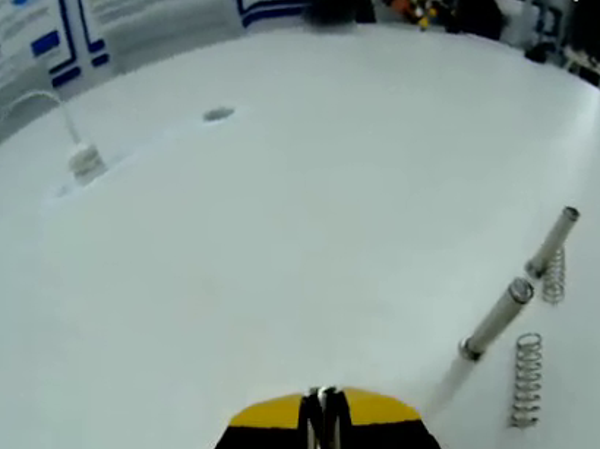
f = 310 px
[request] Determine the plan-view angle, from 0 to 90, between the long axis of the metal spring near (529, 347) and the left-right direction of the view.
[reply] 67°
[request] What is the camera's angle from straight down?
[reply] 46°
